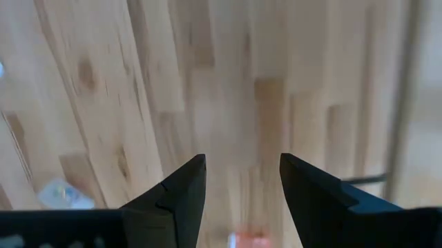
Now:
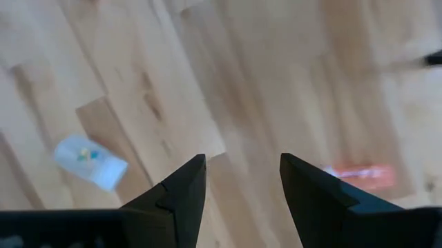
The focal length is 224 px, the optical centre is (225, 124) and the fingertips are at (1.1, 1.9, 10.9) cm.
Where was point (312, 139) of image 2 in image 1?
[230, 211]
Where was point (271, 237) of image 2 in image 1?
out of view
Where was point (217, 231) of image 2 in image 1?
out of view
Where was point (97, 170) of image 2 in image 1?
[69, 205]
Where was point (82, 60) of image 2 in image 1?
[72, 124]
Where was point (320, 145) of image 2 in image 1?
[234, 214]
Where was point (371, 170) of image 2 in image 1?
[261, 239]
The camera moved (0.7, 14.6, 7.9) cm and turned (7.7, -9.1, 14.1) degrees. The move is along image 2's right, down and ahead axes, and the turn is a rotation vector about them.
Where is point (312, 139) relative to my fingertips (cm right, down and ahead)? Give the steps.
In image 1: (230, 211)
Lens distortion: small
Without the rotation = (230, 211) rotated by (-7.7, 9.1, -14.1) degrees = (294, 241)
Shift in y = 241 - 139 = 102 px
Pixels from centre = 241 - 124 = 117 px
Depth = (focal length * move down - pixels from centre * move ahead) / shift = (224 * 14.6 - 117 * 7.9) / 102 = (3270.4 - 924.3) / 102 = 2346.1 / 102 = 23.0 cm
Right of the camera = (x - centre x) * depth / focal length = (312 - 225) * 23.0 / 224 = 8.9 cm
Down from the camera = (y - centre y) * depth / focal length = (139 - 124) * 23.0 / 224 = 1.5 cm
Offset = (right, down, depth) - fingertips = (8.9, 1.5, 23.0) - (1.1, 1.9, 10.9) = (7.8, -0.4, 12.1) cm
Between the fingers? no
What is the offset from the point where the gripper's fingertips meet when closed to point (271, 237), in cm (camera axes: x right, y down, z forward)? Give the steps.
In image 1: out of view, so can't triangulate
Depth by eye ≈ 24.5 cm
Right of the camera = (x - centre x) * depth / focal length = (271 - 225) * 24.5 / 224 = 5.0 cm
Down from the camera = (y - centre y) * depth / focal length = (237 - 124) * 24.5 / 224 = 12.4 cm
Offset = (right, down, depth) - fingertips = (5.0, 12.4, 24.5) - (1.1, 1.9, 10.9) = (3.9, 10.5, 13.6) cm
Between the fingers? no
